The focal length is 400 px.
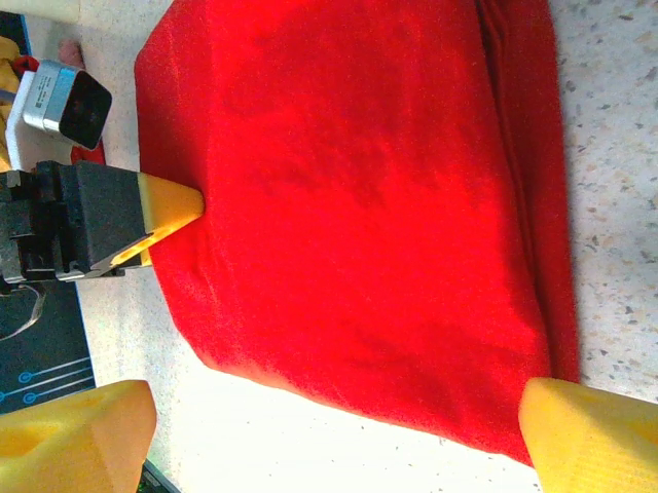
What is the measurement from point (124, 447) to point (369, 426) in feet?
0.477

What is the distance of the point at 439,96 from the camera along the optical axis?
0.442 ft

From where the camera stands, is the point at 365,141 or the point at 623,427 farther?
the point at 365,141

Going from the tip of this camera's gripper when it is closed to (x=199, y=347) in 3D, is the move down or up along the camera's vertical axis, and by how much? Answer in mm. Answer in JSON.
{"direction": "down", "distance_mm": 34}

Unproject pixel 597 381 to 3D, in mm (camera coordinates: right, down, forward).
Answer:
(84, 41, 125)

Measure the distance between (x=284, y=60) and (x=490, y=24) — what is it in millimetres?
93

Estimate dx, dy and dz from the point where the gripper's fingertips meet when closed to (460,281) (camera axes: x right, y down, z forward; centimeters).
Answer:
(4.4, -2.4, 4.8)

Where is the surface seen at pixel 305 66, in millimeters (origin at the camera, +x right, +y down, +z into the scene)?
(-11, -80, 174)

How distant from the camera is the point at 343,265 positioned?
179mm

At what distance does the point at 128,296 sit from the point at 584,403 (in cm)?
48.3

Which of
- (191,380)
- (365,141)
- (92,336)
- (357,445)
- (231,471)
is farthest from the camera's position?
(92,336)

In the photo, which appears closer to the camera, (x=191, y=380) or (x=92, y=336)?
(x=191, y=380)

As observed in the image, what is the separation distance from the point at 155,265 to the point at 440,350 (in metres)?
0.210

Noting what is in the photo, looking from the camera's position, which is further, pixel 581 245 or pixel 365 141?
pixel 365 141

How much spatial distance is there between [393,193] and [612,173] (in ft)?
0.228

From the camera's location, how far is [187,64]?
0.798 ft

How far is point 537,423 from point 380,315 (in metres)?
0.088

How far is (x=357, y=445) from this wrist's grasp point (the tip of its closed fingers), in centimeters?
13.8

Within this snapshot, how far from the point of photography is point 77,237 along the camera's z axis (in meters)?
0.222

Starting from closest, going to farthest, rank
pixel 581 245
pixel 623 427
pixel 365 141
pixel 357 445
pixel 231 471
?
pixel 623 427 < pixel 581 245 < pixel 365 141 < pixel 357 445 < pixel 231 471

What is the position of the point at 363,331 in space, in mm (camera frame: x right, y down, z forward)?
(15, 36, 179)

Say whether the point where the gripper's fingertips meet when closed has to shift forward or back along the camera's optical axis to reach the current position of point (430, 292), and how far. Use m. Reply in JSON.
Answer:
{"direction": "forward", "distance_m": 0.058}

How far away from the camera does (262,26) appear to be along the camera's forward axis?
187mm

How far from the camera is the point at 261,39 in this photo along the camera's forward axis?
0.621ft

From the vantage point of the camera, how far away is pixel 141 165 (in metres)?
0.307

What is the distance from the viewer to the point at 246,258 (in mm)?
224

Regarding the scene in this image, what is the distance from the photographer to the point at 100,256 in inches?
8.49
